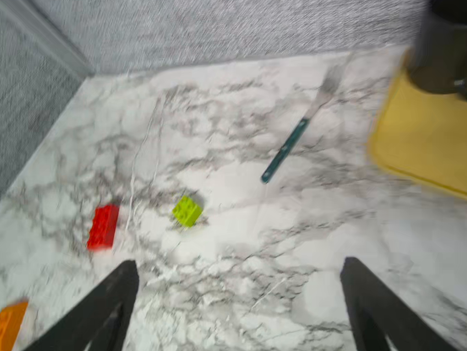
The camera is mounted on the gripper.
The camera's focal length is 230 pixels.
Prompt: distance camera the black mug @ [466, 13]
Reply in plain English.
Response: I'd estimate 284 mm.

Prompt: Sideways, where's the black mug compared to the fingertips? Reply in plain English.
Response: 281 mm to the right, more or less.

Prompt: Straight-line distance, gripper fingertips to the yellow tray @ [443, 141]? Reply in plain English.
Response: That's about 321 mm.

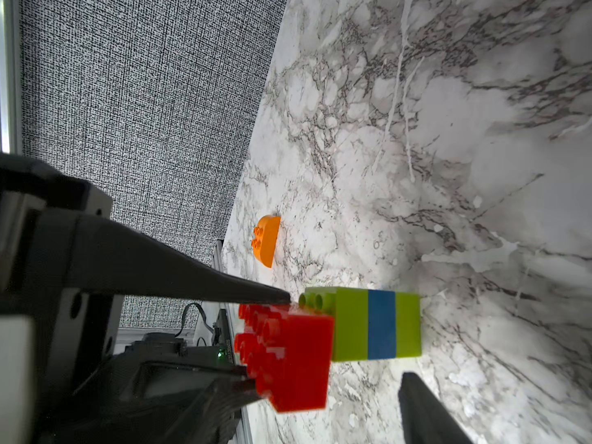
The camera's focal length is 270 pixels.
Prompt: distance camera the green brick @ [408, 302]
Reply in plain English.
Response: I'd estimate 151 mm.

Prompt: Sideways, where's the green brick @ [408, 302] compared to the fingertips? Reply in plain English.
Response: 52 mm to the right, more or less.

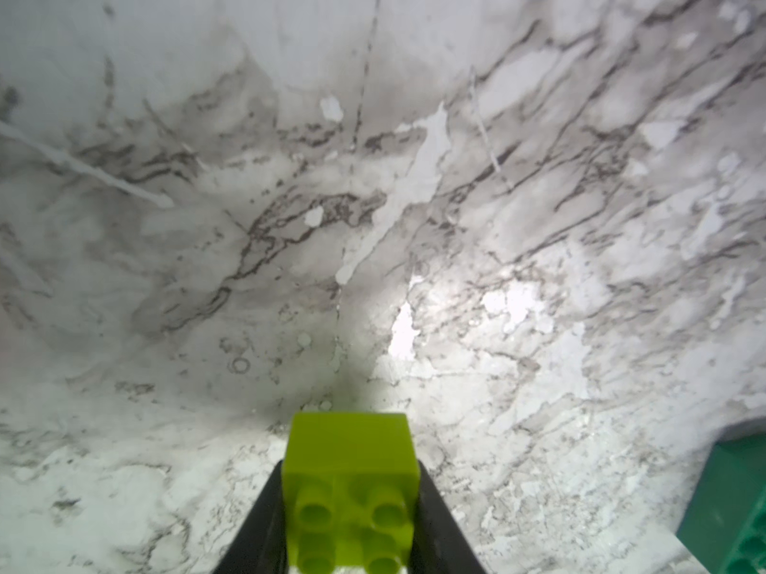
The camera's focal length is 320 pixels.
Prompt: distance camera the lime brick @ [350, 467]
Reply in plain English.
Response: I'd estimate 74 mm.

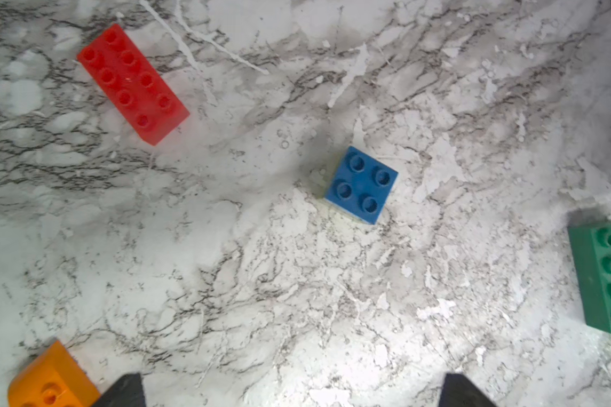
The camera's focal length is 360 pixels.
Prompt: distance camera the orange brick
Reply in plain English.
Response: I'd estimate 199 mm.

